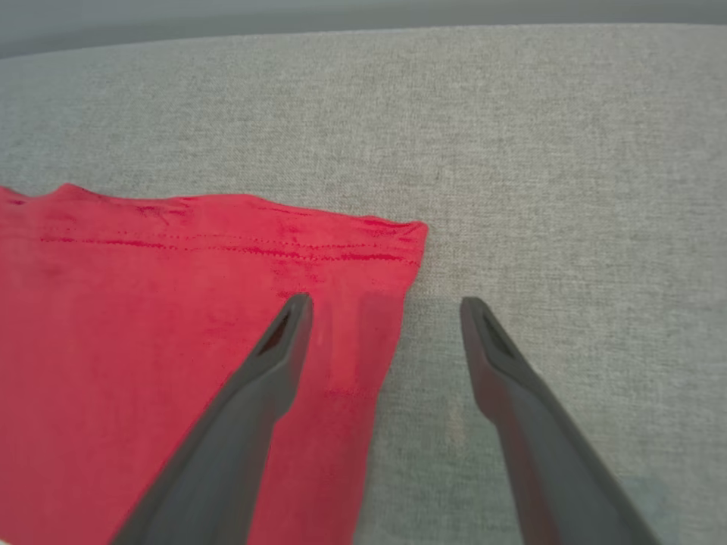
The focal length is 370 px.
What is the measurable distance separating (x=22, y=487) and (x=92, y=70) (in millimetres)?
193

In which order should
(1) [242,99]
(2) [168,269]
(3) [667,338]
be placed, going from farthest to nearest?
(1) [242,99] > (2) [168,269] > (3) [667,338]

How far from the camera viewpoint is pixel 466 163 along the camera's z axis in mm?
147

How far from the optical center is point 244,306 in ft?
0.46

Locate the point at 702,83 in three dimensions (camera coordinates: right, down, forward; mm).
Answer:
(142, -79, 146)

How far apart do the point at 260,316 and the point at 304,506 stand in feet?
0.22

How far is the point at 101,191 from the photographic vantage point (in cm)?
16.2

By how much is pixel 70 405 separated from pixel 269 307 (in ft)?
0.28

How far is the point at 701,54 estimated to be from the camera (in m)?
0.15

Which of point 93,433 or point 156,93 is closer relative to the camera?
point 93,433

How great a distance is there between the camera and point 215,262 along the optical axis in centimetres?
14.6

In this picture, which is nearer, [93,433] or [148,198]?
[93,433]

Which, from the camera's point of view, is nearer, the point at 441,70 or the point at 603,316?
the point at 603,316

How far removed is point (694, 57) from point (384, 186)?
148mm

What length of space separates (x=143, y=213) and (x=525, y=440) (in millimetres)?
157

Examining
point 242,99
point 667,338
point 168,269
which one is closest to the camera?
point 667,338

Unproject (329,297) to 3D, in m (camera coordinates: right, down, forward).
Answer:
(-0.012, 0.009, 0.137)

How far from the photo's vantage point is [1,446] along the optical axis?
139 millimetres

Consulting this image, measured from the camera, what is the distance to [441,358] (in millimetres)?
129

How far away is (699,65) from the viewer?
0.15m

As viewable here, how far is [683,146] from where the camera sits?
0.14 m

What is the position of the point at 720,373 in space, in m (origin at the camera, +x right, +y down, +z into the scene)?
(0.120, 0.034, 0.118)

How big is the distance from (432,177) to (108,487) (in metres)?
0.17
